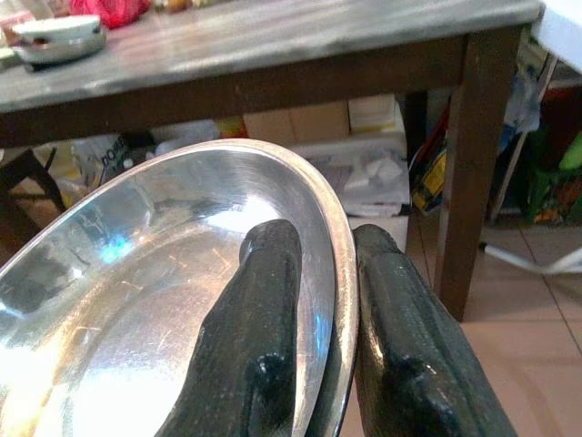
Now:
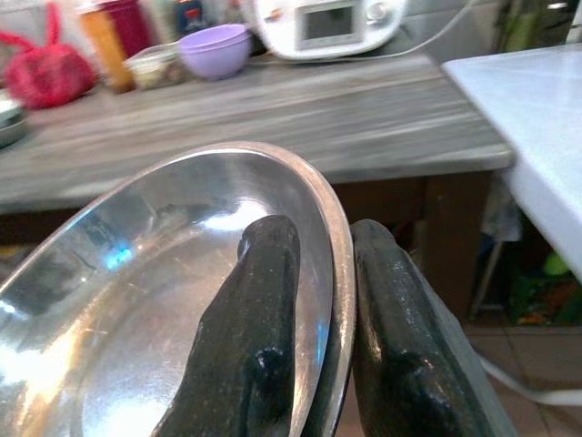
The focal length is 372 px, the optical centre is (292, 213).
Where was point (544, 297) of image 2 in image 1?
[558, 193]
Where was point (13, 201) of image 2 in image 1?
[131, 78]
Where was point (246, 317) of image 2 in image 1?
on the gripper
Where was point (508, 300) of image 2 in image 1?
[526, 199]
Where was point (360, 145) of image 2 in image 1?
[413, 15]
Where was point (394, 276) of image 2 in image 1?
on the gripper
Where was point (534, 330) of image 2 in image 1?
[547, 227]
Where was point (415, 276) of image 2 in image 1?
on the gripper
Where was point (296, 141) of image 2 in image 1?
[358, 19]
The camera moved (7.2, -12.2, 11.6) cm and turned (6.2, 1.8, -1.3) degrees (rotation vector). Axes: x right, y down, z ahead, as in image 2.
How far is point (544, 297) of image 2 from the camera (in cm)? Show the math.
Same point in image 1: (558, 193)
Lens distortion: small
With the camera's turn undone = (558, 193) rotated by (-6.2, -1.8, 1.3) degrees = (541, 239)
Parallax in y = 239 - 297 = -58 px
Pixels from centre = 239 - 213 = 26 px
Depth = (focal length * move down - pixels from centre * move ahead) / parallax = (372 * (-12.2) - 26 * 11.6) / (-58) = (-4538.4 - 301.6) / (-58) = -4840 / (-58) = 83.4 cm
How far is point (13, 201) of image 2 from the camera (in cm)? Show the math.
Same point in image 1: (131, 78)
Lens distortion: small
With the camera's turn undone = (131, 78) rotated by (-6.2, -1.8, 1.3) degrees = (125, 117)
Parallax in x = 125 - 13 = 112 px
Pixels from centre = 125 - 292 = -167 px
Depth = (focal length * move right - pixels from centre * move ahead) / parallax = (372 * 7.2 - (-167) * 11.6) / 112 = (2678.4 - (-1937.2)) / 112 = 4615.6 / 112 = 41.2 cm
